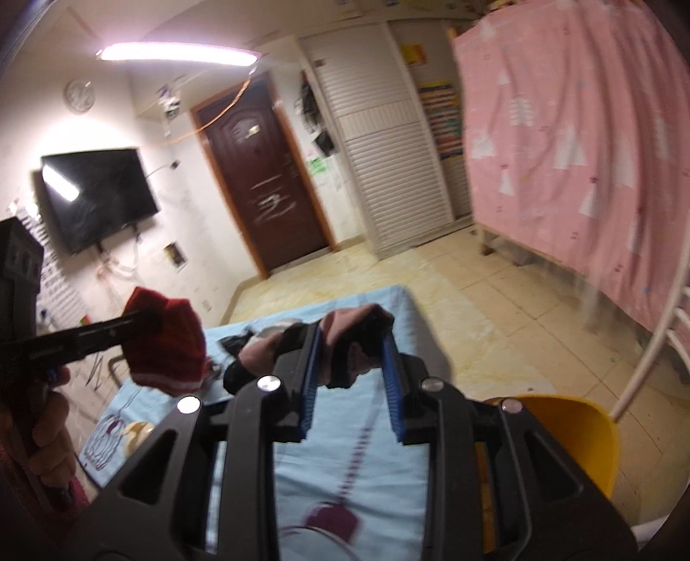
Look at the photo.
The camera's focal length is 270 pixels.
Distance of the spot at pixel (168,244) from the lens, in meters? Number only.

1.693

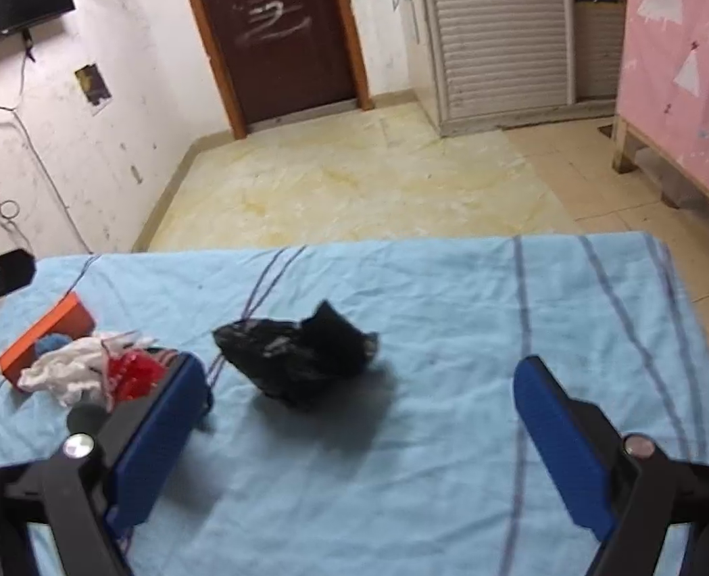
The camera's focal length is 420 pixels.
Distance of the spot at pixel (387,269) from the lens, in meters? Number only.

0.255

